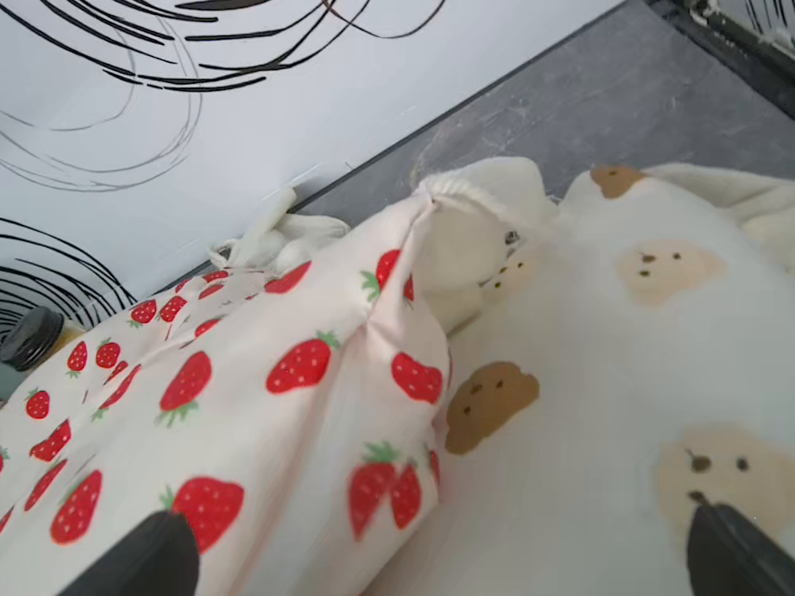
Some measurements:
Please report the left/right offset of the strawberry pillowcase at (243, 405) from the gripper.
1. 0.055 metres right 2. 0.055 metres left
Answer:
2.
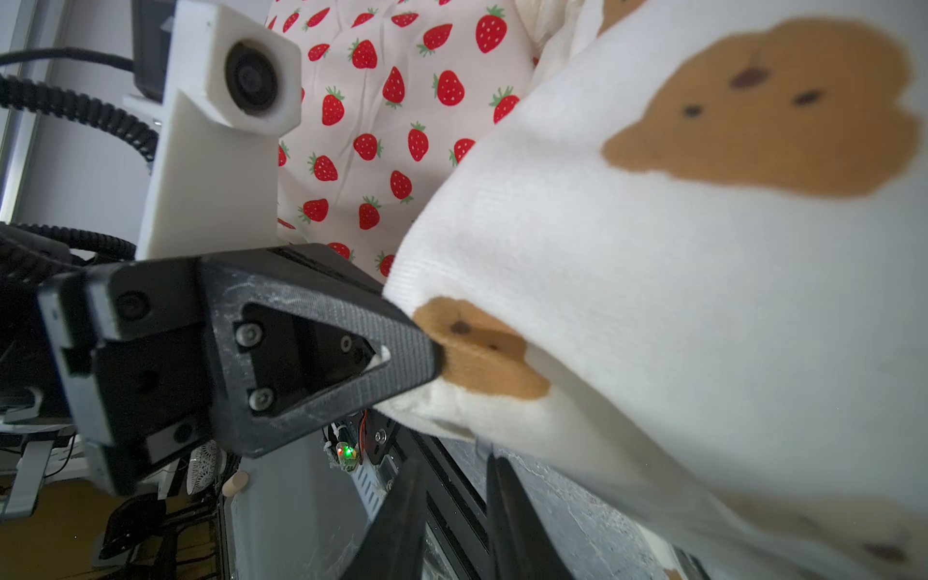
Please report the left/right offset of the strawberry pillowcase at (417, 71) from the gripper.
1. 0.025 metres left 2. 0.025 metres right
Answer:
1.
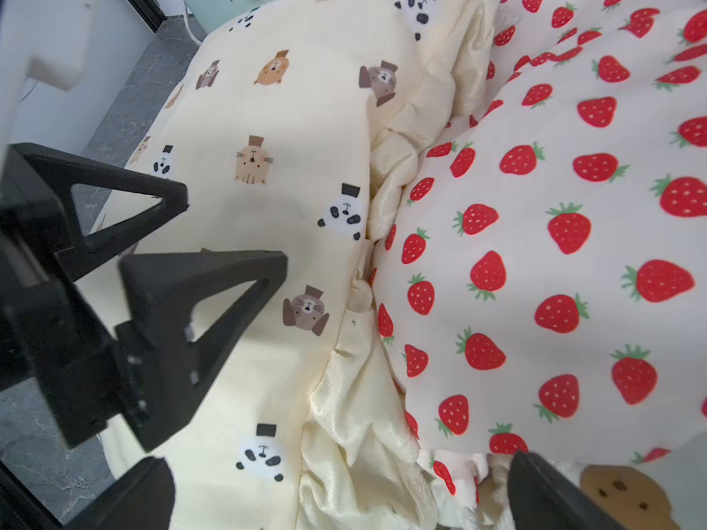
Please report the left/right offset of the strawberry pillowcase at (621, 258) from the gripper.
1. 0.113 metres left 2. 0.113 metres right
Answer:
2.
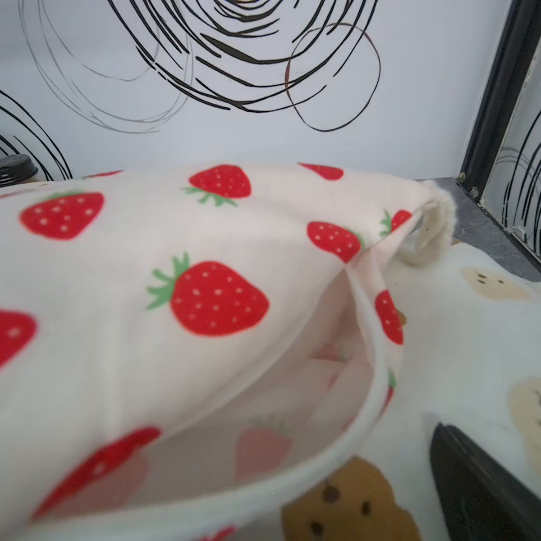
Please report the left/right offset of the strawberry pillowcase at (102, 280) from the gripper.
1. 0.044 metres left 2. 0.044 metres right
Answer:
1.
